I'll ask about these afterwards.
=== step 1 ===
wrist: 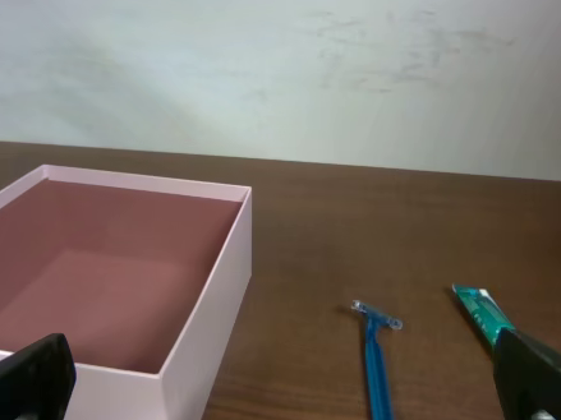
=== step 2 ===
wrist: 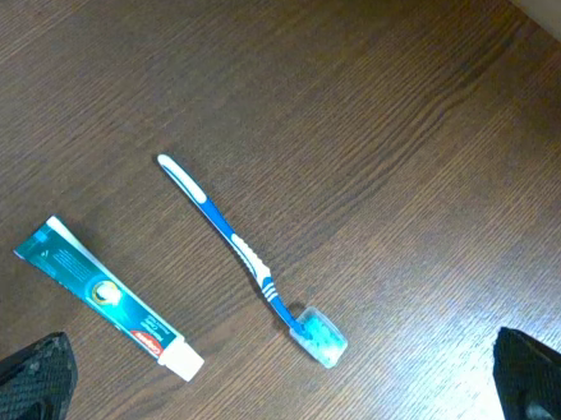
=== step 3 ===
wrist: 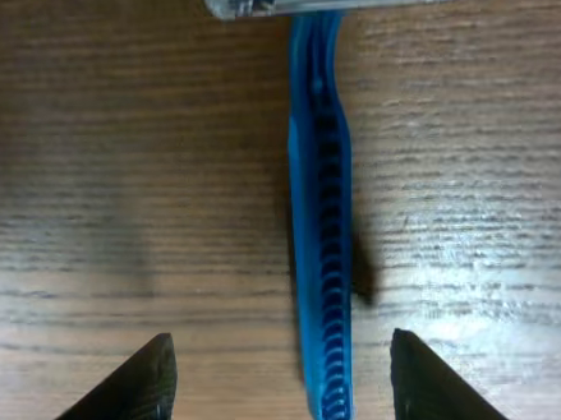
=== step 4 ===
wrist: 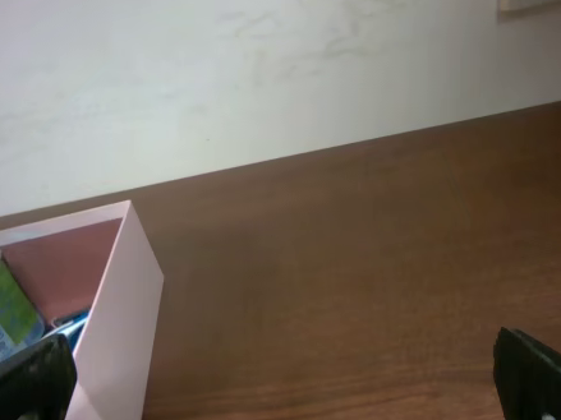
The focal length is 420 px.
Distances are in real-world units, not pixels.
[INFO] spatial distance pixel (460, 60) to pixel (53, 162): 611 millimeters
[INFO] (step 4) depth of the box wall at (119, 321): 289 millimeters
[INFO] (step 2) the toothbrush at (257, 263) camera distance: 284 millimeters
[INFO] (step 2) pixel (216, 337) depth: 280 millimeters
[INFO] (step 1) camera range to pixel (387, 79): 561 millimeters
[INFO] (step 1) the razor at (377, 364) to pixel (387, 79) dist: 394 millimeters
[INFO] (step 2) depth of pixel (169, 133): 313 millimeters
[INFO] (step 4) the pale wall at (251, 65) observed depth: 565 millimeters
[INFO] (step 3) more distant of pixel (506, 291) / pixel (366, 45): pixel (506, 291)
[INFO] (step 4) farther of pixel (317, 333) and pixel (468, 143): pixel (468, 143)
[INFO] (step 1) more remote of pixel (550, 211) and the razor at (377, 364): pixel (550, 211)
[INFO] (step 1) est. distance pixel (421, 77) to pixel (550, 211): 239 millimeters
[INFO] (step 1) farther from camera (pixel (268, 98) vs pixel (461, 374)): pixel (268, 98)
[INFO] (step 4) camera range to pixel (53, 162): 615 millimeters
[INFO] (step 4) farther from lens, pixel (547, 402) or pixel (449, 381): pixel (449, 381)
